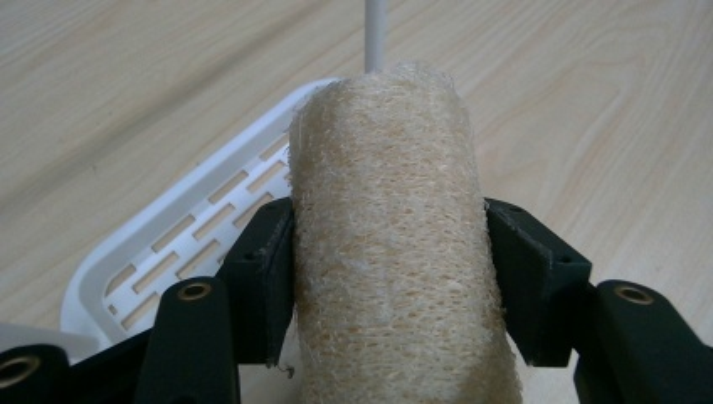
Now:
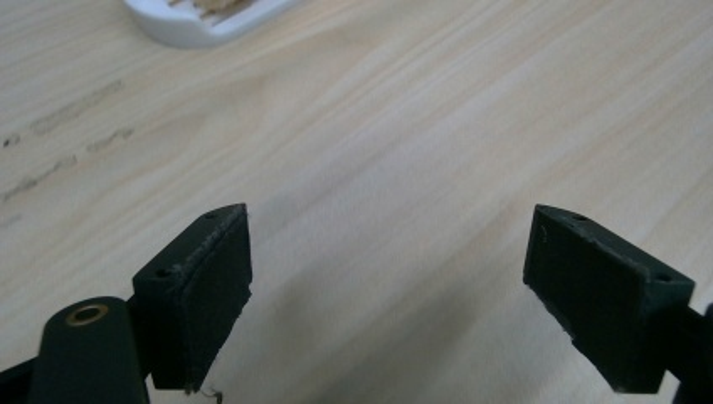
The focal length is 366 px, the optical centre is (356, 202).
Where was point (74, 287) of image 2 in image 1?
out of view
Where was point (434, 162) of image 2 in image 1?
out of view
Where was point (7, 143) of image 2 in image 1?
out of view
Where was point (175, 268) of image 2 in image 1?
on the gripper
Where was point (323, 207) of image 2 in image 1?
out of view
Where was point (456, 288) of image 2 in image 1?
out of view
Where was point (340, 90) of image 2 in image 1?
out of view
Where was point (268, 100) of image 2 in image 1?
out of view
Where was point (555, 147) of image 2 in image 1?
out of view
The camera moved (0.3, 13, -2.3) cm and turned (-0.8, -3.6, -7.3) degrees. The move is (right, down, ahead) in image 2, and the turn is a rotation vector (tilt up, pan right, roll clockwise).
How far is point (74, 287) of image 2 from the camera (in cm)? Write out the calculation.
Same point in image 1: out of view, so can't triangulate
Depth by eye ≈ 12.1 cm
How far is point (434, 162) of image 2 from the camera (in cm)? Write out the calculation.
Same point in image 1: out of view, so can't triangulate
Depth by eye ≈ 14.1 cm
